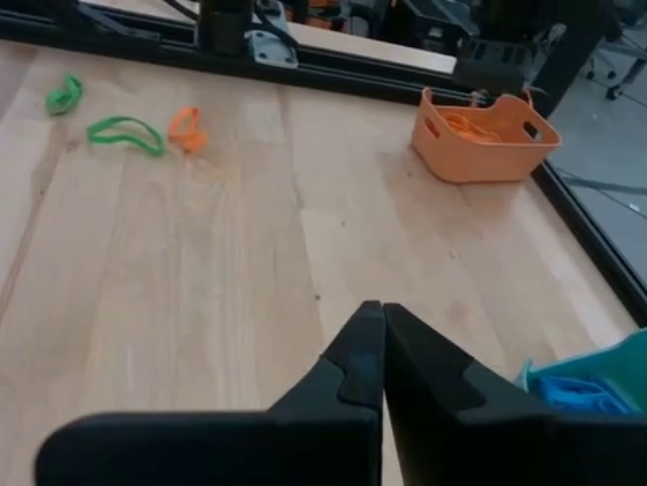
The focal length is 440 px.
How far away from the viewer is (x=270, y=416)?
3.6 centimetres

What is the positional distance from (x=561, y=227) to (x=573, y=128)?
2.957m

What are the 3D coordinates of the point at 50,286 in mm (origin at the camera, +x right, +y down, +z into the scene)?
(-166, 27, 272)

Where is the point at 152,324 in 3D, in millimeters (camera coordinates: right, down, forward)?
(-104, 50, 272)

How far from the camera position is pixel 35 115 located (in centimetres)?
37.2

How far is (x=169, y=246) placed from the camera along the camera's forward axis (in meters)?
0.315

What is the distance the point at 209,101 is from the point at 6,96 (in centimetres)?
16.9

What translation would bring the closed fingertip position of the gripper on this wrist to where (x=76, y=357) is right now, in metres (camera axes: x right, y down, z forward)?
(-0.153, 0.045, 0.140)

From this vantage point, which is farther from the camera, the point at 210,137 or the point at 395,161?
the point at 395,161

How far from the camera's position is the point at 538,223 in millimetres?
452

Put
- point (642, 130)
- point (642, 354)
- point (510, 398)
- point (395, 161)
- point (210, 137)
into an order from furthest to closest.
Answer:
point (642, 130) > point (395, 161) > point (210, 137) > point (642, 354) > point (510, 398)

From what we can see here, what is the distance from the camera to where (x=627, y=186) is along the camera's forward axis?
2.539 metres

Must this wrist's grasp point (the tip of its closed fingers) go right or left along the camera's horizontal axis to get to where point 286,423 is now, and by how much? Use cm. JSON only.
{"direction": "left", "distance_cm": 1.9}

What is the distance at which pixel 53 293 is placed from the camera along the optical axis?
0.886 feet

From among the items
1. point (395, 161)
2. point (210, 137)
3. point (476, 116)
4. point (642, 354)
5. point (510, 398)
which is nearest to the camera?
point (510, 398)

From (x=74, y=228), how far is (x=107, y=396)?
126 millimetres

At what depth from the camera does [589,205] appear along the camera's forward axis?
226.6cm

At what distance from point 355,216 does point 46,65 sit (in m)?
0.326

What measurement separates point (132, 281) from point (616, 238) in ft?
7.979

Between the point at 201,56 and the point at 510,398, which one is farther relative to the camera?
the point at 201,56

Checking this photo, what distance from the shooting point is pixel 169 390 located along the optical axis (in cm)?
24.8

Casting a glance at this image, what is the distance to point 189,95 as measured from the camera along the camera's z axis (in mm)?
449

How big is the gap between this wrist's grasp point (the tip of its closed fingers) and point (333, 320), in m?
0.202

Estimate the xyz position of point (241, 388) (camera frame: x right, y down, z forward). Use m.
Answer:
(-0.048, 0.085, 0.259)

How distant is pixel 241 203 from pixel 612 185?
2.801 metres

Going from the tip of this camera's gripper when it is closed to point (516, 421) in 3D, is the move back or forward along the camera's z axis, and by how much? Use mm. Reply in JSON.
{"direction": "back", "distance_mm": 66}

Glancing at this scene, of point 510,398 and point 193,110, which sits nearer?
point 510,398
